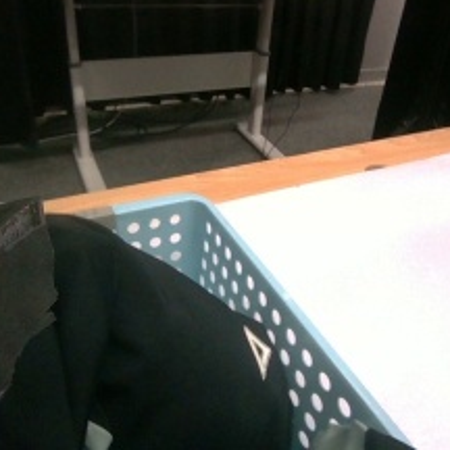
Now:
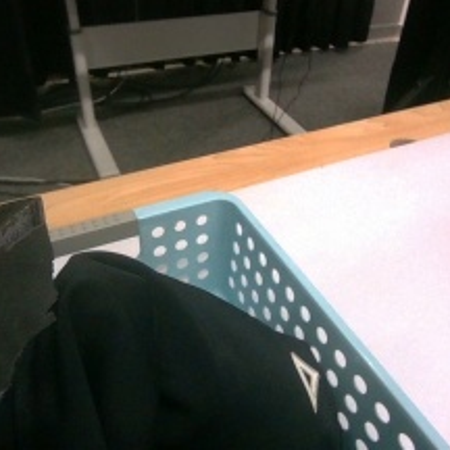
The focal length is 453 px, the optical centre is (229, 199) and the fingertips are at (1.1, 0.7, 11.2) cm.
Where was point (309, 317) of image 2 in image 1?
[266, 302]
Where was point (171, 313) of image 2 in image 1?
[131, 271]
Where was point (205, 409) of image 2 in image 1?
[153, 351]
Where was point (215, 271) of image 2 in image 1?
[188, 270]
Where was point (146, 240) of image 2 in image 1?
[123, 235]
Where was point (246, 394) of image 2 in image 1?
[194, 347]
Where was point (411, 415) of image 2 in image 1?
[351, 383]
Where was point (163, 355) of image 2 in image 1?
[119, 302]
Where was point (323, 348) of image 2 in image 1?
[277, 329]
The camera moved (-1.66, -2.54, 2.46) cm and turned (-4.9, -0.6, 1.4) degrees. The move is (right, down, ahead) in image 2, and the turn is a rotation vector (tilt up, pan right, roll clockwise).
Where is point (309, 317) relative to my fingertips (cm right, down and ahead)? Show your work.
Match in image 1: (266, 302)
Lens distortion: small
With the camera's turn undone = (266, 302) rotated by (4.9, 0.6, -1.4) degrees = (272, 261)
Parallax in y = 261 - 317 = -56 px
Pixels from centre = 261 - 199 = 62 px
Depth = (focal length * move down - pixels from centre * move ahead) / parallax = (453 * (-2.54) - 62 * 2.46) / (-56) = (-1150.62 - 152.52) / (-56) = -1303.14 / (-56) = 23.3 cm
Right of the camera = (x - centre x) * depth / focal length = (309 - 229) * 23.3 / 453 = 4.1 cm
Down from the camera = (y - centre y) * depth / focal length = (317 - 199) * 23.3 / 453 = 6.1 cm
From the fingertips = (right, down, depth) - fingertips = (4.1, 6.1, 23.3) - (1.1, 0.7, 11.2) = (3.0, 5.4, 12.1) cm
Is that point where the fingertips would close? no
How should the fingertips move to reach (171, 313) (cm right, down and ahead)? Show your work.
Match in image 1: (131, 271)
Lens distortion: small
With the camera's turn undone = (131, 271) rotated by (4.9, 0.6, -1.4) degrees = (138, 234)
Parallax in y = 234 - 313 = -79 px
Pixels from centre = 234 - 199 = 35 px
Depth = (focal length * move down - pixels from centre * move ahead) / parallax = (453 * (-2.54) - 35 * 2.46) / (-79) = (-1150.62 - 86.1) / (-79) = -1236.72 / (-79) = 15.7 cm
Right of the camera = (x - centre x) * depth / focal length = (171 - 229) * 15.7 / 453 = -2.0 cm
Down from the camera = (y - centre y) * depth / focal length = (313 - 199) * 15.7 / 453 = 4.0 cm
From the fingertips = (right, down, depth) - fingertips = (-2.0, 4.0, 15.7) - (1.1, 0.7, 11.2) = (-3.1, 3.3, 4.5) cm
Is that point where the fingertips would close? no
